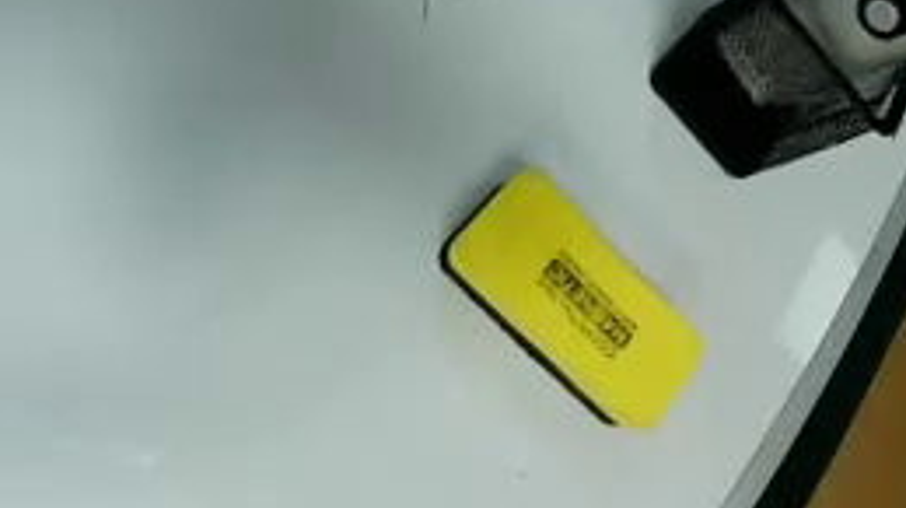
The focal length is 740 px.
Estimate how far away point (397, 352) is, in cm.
27.9
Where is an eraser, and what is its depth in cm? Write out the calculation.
Location: (578, 306)
Edges: (478, 204), (676, 402)
Size in the image = √((676 - 478)² + (402 - 204)²) = 280 px
True size ≈ 11.4 cm
Distance from the camera = focal length × true size / size in the image = 740 × 11.4 / 280 = 30.1 cm
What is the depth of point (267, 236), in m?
0.27
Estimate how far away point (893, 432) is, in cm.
146.9
